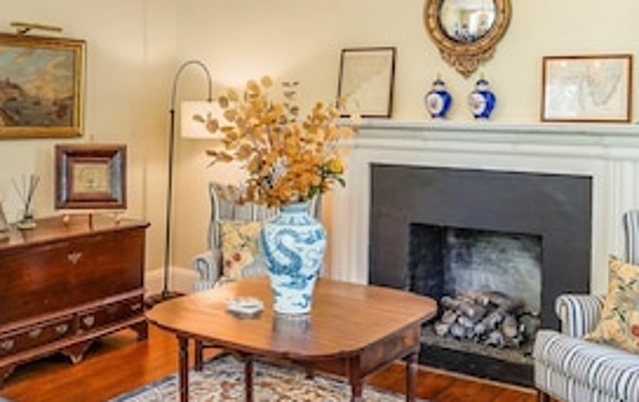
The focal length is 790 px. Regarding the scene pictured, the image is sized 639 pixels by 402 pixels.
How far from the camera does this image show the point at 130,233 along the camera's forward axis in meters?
5.01

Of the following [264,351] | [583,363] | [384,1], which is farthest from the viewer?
[384,1]

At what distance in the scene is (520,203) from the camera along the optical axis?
4909 millimetres

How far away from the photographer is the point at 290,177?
3.26 metres

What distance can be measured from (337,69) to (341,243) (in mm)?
1190

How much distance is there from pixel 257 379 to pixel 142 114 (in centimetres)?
237

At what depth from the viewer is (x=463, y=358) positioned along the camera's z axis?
4931 mm

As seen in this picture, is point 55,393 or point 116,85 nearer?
point 55,393

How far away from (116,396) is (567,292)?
101 inches

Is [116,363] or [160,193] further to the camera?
[160,193]

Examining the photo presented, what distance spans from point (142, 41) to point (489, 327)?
3.14 metres

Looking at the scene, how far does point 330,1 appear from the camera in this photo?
5506 mm

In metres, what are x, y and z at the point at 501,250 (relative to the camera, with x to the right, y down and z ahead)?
(1.12, 0.30, 5.29)

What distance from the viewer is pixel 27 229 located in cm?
464

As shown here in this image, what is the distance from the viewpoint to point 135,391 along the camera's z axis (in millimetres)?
4183

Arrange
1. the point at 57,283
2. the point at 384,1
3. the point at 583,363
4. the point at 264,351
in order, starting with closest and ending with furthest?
1. the point at 264,351
2. the point at 583,363
3. the point at 57,283
4. the point at 384,1

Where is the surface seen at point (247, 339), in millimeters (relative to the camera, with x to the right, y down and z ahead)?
(-273, 507, 2945)

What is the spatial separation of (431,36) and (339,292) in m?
2.15

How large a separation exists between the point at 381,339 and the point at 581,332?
132 cm

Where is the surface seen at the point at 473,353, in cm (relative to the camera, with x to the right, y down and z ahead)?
(88, 89, 494)

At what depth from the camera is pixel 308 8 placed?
5.59 meters

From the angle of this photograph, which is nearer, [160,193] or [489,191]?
[489,191]

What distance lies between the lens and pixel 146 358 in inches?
187
